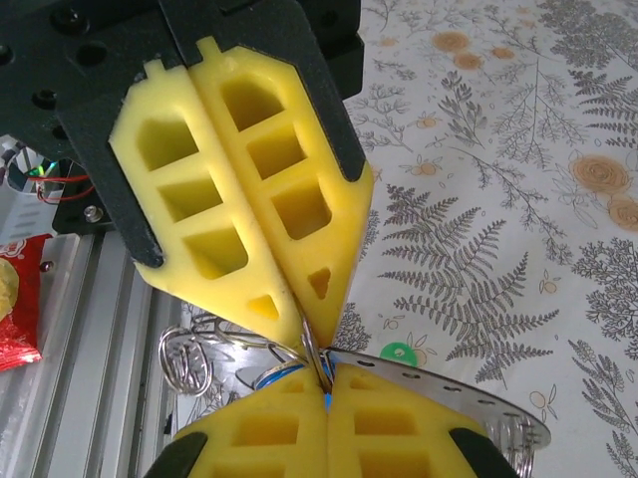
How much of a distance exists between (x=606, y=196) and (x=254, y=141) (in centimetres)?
30.5

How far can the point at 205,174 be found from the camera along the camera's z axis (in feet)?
0.250

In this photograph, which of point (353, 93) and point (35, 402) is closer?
point (353, 93)

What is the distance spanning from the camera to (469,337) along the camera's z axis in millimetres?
234

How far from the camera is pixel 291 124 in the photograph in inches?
3.06

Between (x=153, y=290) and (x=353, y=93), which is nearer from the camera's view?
(x=353, y=93)

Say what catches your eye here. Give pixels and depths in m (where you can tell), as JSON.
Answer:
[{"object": "keyring", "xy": [479, 398]}, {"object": "keys", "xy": [317, 356], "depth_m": 0.081}]

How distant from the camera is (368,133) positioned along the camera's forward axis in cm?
34.5

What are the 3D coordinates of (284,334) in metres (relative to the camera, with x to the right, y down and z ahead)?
(-0.008, 0.019, 0.079)

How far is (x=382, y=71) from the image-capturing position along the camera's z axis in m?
0.397

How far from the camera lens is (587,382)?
0.701ft

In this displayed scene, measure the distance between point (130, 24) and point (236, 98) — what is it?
26 mm

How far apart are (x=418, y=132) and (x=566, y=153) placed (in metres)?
0.120

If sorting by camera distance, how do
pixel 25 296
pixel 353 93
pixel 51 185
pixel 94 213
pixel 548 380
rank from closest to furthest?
pixel 353 93 → pixel 548 380 → pixel 25 296 → pixel 94 213 → pixel 51 185

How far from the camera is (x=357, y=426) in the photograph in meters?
0.068

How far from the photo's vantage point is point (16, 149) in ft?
1.181

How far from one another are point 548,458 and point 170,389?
213 millimetres

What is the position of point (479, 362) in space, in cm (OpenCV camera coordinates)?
(9.2, 7.2, 22.5)
